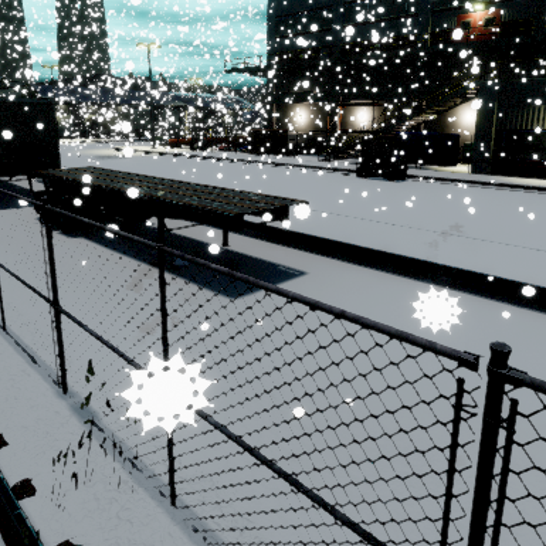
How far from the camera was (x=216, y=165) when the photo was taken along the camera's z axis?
31.2 metres

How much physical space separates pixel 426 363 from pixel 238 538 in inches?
151

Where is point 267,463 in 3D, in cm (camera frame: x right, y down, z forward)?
(-3, 102, 262)

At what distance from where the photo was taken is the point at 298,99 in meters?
40.3

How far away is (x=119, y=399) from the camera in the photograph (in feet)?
16.5

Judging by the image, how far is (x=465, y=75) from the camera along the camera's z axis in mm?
31241

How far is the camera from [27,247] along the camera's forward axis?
37.7 ft

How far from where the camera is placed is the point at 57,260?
10.7m

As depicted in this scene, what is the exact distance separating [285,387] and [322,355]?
97 cm

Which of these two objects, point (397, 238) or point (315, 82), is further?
point (315, 82)

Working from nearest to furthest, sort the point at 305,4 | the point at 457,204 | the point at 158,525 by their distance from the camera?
the point at 158,525 → the point at 457,204 → the point at 305,4

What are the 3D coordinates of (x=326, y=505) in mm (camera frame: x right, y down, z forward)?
(262, 1109, 2351)

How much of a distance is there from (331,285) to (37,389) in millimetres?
5746

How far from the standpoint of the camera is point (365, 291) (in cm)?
900

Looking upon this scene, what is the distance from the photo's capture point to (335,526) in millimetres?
3577

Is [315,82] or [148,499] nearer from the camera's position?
[148,499]

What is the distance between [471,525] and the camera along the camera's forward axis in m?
1.80

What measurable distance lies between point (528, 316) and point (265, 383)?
496 cm

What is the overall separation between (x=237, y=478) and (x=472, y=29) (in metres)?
35.2

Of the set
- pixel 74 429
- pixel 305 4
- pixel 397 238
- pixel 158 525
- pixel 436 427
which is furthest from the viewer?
pixel 305 4

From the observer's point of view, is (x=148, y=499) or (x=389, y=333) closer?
(x=389, y=333)

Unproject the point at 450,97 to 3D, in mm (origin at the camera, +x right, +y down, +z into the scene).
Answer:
(10139, -10140, 24974)

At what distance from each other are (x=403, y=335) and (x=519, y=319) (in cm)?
704
